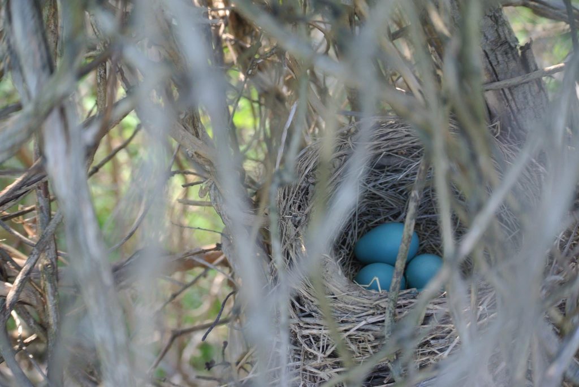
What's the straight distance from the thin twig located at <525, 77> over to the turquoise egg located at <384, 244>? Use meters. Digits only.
0.112
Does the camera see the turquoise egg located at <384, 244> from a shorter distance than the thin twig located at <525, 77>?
No
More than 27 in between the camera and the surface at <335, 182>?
No
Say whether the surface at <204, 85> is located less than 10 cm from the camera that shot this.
No
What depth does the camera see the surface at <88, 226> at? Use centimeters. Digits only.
23.4
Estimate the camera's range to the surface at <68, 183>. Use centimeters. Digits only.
23.3
